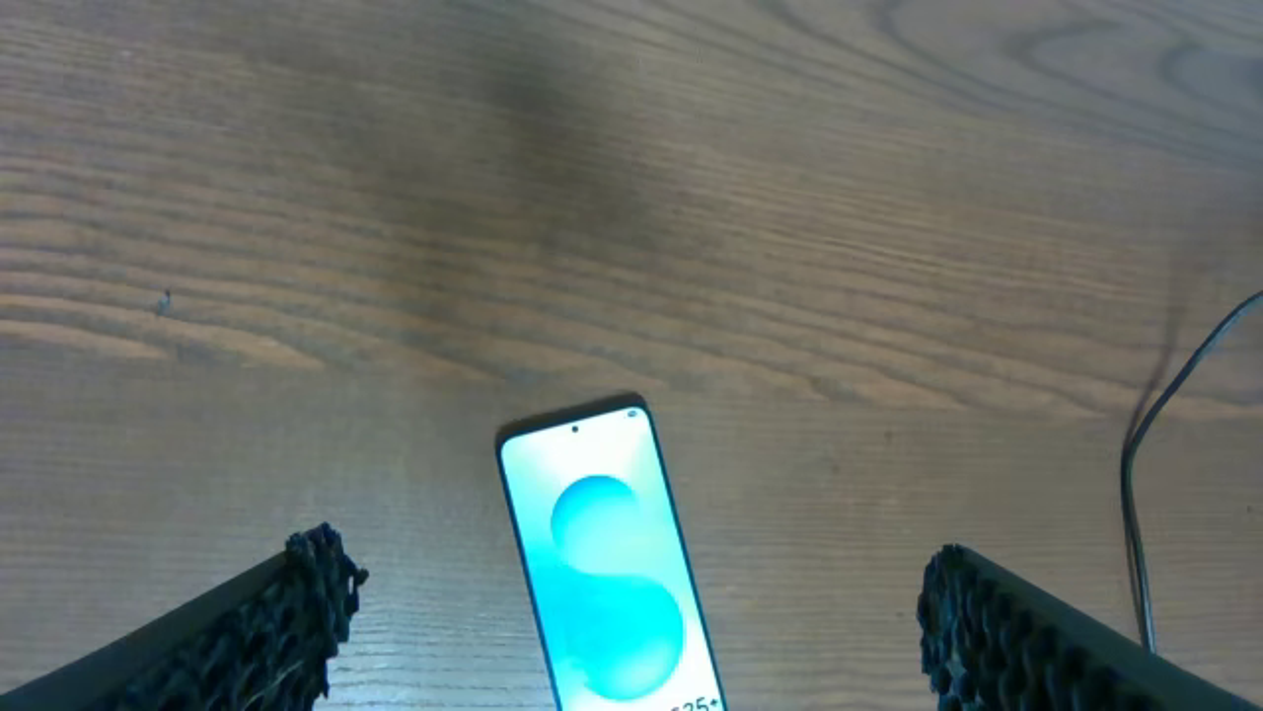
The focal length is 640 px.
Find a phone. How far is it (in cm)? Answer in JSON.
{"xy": [628, 658], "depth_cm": 29.0}
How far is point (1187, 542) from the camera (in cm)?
39.8
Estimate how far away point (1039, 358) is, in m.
0.391
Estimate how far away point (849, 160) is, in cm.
37.7
